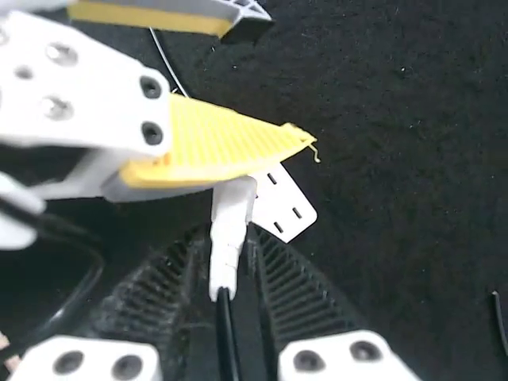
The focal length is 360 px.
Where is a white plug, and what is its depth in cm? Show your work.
Pixel: (235, 194)
Opposite edges: (210, 236), (244, 240)
Apparent span = √((244 - 210)² + (240 - 236)²) = 34 px
Physical span ≈ 1.2 cm
Depth = focal length × physical span / apparent span = 360 × 1.2 / 34 = 12.7 cm
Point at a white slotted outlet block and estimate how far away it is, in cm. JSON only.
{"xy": [282, 210], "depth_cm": 18.5}
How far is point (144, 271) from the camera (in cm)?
10.0
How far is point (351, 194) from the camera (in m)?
0.204
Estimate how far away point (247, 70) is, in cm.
20.0
